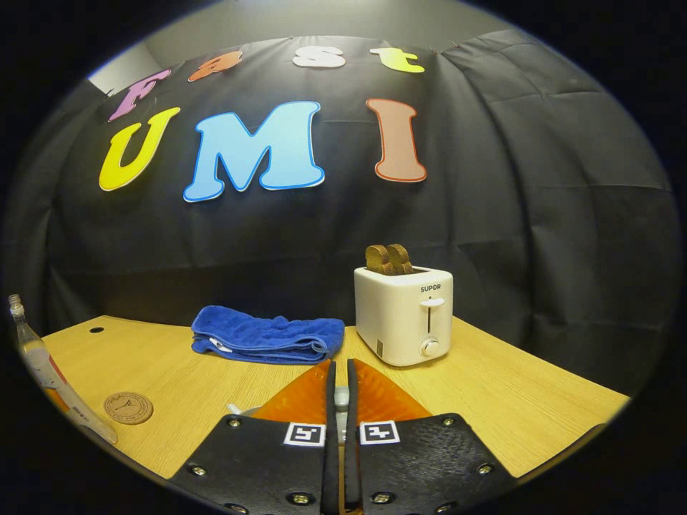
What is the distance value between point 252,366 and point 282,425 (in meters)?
0.331

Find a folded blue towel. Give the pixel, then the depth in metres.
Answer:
[266, 337], 0.409 metres

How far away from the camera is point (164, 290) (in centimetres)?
45.5

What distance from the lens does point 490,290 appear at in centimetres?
53.1

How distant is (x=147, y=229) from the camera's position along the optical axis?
0.425 meters

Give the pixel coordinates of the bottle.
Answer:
(41, 365)

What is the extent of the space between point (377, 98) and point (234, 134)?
0.436 meters

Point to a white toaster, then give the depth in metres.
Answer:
[404,313], 0.312 metres

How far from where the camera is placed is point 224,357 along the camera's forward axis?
34.8 cm

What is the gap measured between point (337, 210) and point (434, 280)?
302mm

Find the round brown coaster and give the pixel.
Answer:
[128, 408]

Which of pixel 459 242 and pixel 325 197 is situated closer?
pixel 325 197

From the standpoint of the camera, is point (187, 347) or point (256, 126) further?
point (256, 126)

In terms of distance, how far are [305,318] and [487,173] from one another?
673mm

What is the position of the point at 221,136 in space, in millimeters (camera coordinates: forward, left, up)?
(455, 313, 359)

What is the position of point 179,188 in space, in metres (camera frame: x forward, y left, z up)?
(0.440, 0.405, 0.199)

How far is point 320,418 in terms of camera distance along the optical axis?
7.3 centimetres

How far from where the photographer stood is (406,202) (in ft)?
1.853

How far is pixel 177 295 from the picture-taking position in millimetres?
465

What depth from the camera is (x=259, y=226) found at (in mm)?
489

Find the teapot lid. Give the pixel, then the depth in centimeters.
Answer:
(341, 398), 9.1 centimeters

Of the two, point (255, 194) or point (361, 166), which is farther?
point (361, 166)
